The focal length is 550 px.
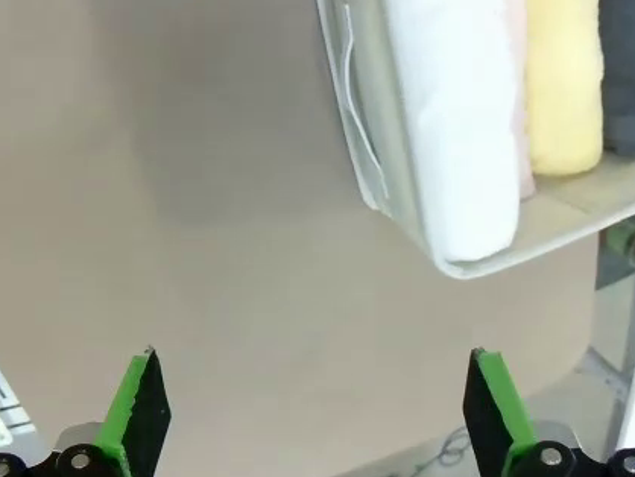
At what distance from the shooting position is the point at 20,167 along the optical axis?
0.360 metres

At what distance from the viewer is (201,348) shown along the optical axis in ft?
1.516

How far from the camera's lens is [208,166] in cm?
40.1

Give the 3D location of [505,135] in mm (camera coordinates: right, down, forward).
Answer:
(112, -60, 313)

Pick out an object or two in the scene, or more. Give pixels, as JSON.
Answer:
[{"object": "pink roll towel", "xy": [514, 18]}]

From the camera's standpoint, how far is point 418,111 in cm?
28.6

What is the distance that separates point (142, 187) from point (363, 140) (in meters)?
0.166

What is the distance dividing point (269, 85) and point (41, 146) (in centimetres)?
17.2

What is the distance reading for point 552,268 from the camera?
54.0 cm

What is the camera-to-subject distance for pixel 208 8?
13.95 inches

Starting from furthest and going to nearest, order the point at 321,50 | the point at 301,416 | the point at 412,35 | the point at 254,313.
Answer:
the point at 301,416, the point at 254,313, the point at 321,50, the point at 412,35

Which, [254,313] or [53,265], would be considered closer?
[53,265]

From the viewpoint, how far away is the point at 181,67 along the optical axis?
366 millimetres

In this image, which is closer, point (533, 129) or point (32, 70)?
point (32, 70)

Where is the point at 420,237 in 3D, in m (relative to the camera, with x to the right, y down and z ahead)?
(0.062, 0.000, 0.332)

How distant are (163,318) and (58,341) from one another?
0.093 meters

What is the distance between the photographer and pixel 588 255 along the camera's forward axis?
1.808 feet

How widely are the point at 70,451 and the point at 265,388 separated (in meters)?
0.416
